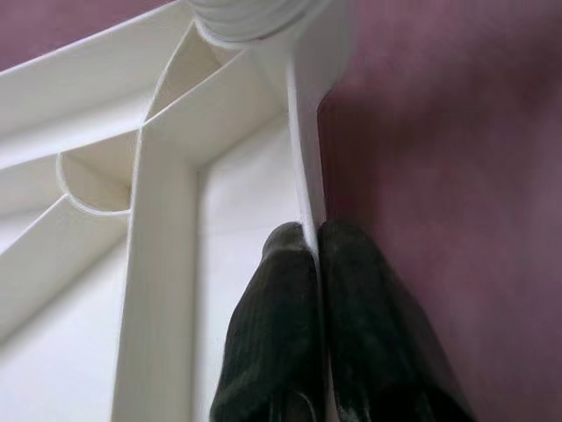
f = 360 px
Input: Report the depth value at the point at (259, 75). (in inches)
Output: roughly 5.3 inches
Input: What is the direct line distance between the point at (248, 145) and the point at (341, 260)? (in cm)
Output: roughly 11.0 centimeters
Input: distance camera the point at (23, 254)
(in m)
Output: roughly 0.170 meters
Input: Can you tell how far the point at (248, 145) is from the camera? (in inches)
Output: roughly 6.6 inches
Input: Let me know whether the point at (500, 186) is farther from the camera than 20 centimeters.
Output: no
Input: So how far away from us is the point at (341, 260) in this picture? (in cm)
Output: roughly 7.0 centimeters
